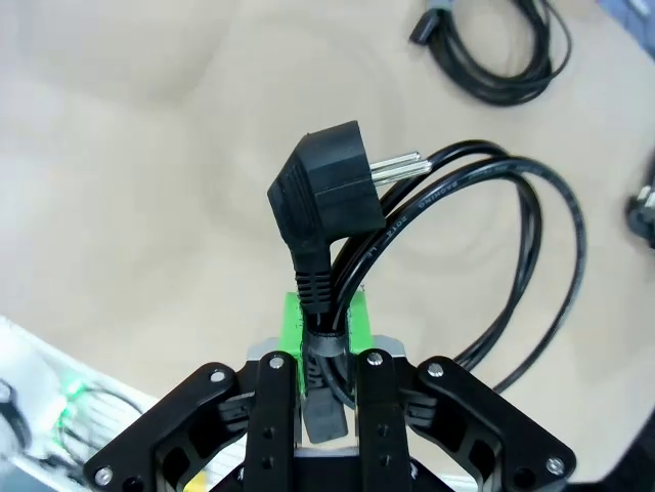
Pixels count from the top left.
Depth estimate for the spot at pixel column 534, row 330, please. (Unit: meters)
0.356 meters
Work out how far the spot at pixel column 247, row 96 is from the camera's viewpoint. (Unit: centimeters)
28.5 centimeters
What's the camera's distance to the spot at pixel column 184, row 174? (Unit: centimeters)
29.7 centimeters
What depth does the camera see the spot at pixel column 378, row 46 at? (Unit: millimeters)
281 millimeters
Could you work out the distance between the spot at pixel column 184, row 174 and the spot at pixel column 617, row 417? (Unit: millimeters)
680 millimeters
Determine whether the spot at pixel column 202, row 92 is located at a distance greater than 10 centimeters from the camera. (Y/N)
Y
